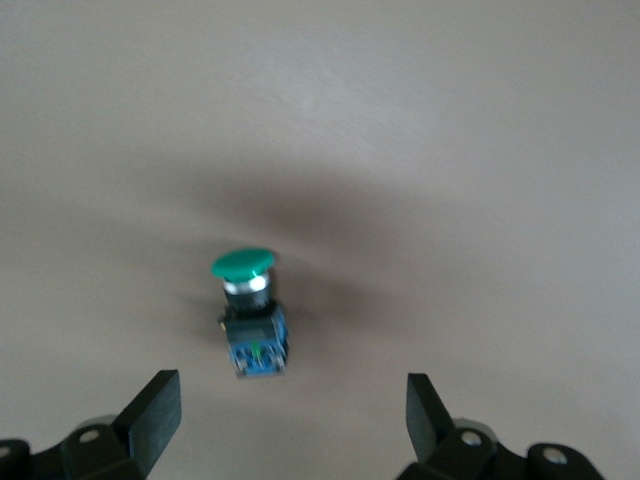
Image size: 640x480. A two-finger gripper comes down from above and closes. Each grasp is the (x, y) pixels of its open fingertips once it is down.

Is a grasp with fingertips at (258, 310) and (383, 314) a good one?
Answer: No

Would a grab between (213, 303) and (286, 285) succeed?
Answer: Yes

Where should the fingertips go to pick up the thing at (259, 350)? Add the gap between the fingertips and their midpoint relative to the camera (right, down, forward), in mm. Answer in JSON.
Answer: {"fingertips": [[211, 310], [299, 303]], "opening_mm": 60, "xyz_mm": [-46, 44, 262]}

